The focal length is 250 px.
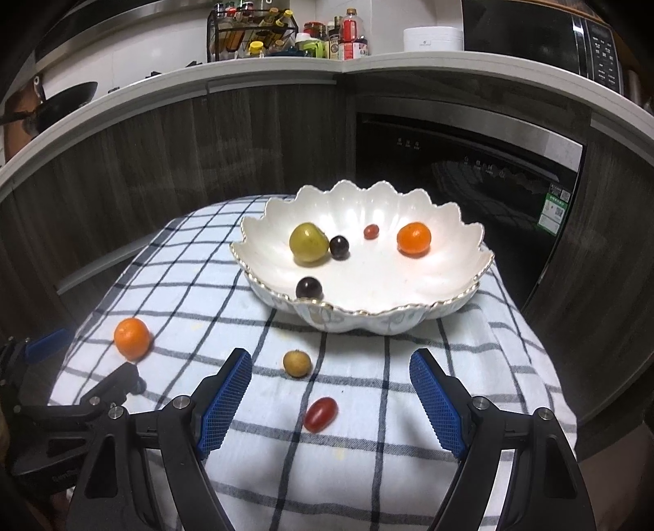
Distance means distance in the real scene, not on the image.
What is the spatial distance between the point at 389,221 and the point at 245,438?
337 millimetres

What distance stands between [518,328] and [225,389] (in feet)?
0.914

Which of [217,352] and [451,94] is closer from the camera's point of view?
[217,352]

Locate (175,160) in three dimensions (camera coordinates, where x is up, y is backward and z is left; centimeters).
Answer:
(29.2, -46.4, 36.8)

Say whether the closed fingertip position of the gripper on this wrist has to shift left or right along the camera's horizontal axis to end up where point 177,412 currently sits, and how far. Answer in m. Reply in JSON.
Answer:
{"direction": "left", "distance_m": 0.052}

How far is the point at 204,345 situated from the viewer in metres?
0.225

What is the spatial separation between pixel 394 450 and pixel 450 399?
0.346 ft

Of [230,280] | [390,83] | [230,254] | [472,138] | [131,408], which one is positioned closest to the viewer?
[131,408]

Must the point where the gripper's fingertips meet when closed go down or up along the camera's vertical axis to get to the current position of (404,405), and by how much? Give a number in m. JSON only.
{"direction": "down", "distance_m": 0.061}

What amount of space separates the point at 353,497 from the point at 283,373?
0.393 feet

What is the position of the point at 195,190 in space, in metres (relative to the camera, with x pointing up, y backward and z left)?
(0.232, -0.538, 0.340)

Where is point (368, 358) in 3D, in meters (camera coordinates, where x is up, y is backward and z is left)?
(-0.068, -0.213, -0.033)

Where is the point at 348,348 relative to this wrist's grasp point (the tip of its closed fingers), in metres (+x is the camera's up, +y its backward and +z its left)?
(-0.024, -0.095, -0.016)

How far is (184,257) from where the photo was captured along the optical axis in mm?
343

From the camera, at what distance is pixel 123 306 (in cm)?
25.9

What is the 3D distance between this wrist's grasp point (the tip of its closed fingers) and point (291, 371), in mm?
80

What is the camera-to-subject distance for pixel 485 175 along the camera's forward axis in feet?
1.286

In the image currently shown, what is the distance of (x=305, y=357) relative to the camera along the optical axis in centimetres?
19.7

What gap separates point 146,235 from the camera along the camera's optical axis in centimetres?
51.3

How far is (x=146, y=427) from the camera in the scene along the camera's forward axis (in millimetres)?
59

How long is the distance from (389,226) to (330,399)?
0.275m

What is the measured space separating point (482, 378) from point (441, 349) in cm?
4.9

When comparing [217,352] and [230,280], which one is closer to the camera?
[217,352]

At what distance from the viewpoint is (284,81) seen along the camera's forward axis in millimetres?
487

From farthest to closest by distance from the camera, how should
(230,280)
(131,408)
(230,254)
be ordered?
1. (230,254)
2. (230,280)
3. (131,408)

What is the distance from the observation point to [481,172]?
0.395 m

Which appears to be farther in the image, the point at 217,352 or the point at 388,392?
the point at 217,352
